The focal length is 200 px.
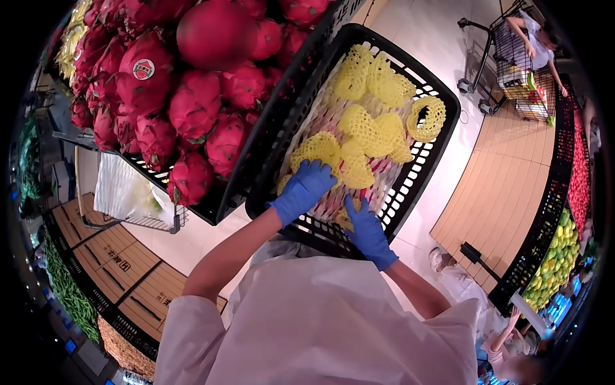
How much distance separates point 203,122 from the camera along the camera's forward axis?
22.3 cm

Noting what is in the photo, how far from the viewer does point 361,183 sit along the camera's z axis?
39.5 centimetres

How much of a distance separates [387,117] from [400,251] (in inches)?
57.79

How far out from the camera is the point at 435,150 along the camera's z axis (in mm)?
375

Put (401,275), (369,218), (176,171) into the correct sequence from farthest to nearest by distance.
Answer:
(369,218)
(401,275)
(176,171)

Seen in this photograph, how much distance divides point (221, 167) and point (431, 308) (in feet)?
1.589

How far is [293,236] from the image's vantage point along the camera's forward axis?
0.445 metres

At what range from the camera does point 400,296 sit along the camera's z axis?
355mm

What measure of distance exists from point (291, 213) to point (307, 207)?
0.033 m

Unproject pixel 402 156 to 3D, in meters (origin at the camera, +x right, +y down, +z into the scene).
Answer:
(0.222, -0.094, 0.410)

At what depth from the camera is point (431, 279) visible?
1.416m

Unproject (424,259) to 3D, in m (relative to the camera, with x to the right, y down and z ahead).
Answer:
(1.027, 0.546, 1.429)

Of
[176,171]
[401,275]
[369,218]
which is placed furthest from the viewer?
[369,218]

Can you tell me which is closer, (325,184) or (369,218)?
(325,184)

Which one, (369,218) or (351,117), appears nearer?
(351,117)

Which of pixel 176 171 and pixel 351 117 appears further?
pixel 351 117

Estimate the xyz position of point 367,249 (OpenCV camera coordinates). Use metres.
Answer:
(0.135, 0.117, 0.411)

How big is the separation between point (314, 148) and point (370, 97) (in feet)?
0.612

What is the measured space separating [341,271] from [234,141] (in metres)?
0.287

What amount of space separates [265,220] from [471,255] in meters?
1.235

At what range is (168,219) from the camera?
0.657 m

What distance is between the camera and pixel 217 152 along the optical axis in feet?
0.912

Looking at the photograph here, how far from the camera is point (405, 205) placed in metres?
0.415
